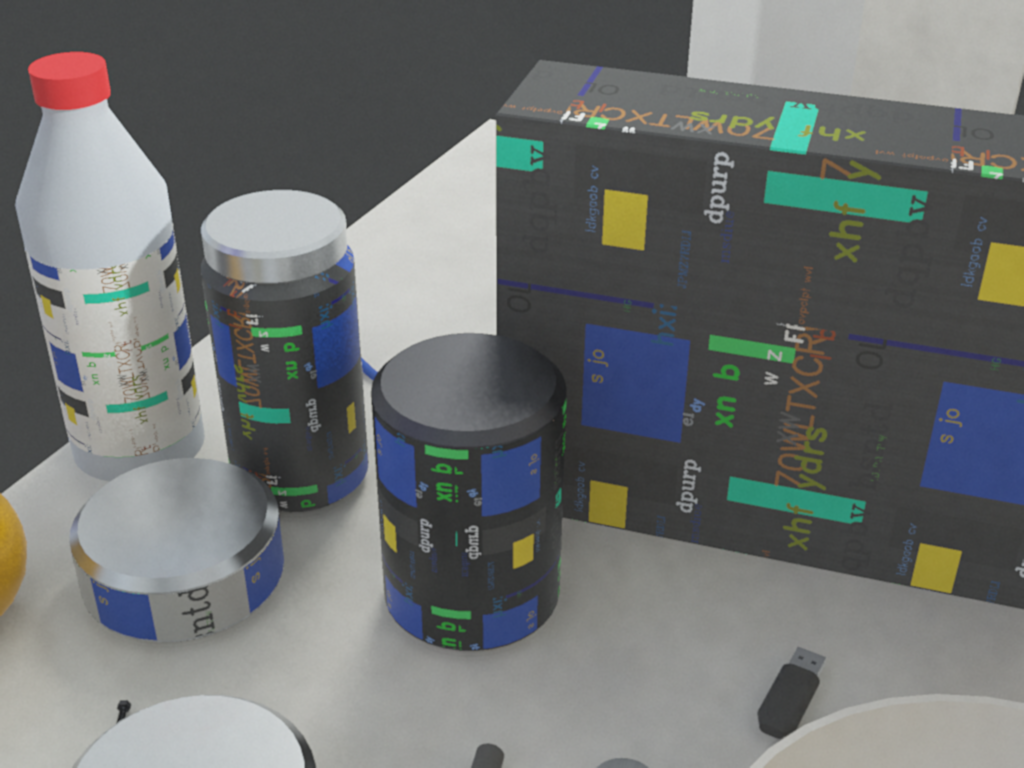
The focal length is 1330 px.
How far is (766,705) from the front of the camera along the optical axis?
19.71 inches

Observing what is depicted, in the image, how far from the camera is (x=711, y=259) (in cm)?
50.9

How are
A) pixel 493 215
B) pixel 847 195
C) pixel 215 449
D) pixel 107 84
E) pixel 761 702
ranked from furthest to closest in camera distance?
pixel 493 215 → pixel 215 449 → pixel 107 84 → pixel 761 702 → pixel 847 195

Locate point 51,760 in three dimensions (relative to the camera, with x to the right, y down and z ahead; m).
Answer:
(-0.169, 0.139, 0.488)

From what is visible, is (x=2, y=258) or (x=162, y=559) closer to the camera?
(x=162, y=559)

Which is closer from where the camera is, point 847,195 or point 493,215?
point 847,195

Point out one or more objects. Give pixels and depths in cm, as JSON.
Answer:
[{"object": "can", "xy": [177, 549], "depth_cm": 53.2}]

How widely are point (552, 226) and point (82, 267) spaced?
20.0 centimetres

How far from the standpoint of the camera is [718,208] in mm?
496

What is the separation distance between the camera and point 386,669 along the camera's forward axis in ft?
1.73

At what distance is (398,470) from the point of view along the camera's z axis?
19.31 inches

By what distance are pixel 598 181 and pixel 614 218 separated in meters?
0.02

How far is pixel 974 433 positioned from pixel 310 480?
280mm

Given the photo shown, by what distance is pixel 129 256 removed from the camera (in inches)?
22.15

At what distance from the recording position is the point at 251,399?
0.57 meters

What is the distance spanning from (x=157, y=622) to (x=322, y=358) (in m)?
0.13

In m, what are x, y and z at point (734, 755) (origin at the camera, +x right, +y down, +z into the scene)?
(0.082, 0.138, 0.492)

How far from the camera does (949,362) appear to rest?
50.3 centimetres
